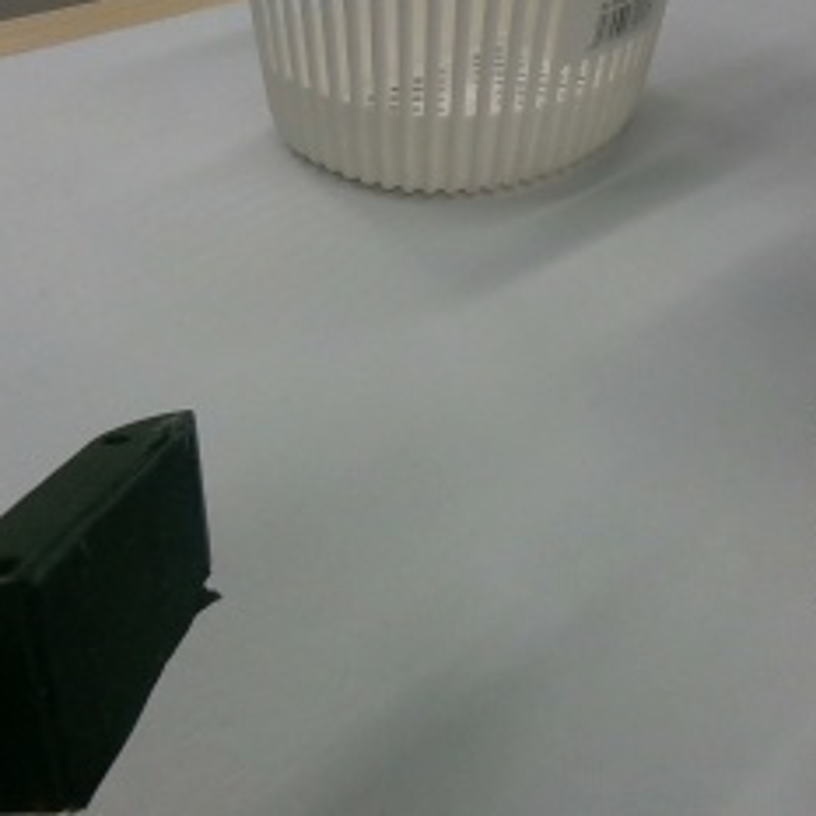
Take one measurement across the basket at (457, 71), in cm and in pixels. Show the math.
True size ≈ 13.0 cm
Edge pixels: (264, 84), (642, 84)
Size in the image = 642 - 264 = 378 px
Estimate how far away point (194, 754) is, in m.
0.137
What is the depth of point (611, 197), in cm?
27.1
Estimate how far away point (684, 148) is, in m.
0.298
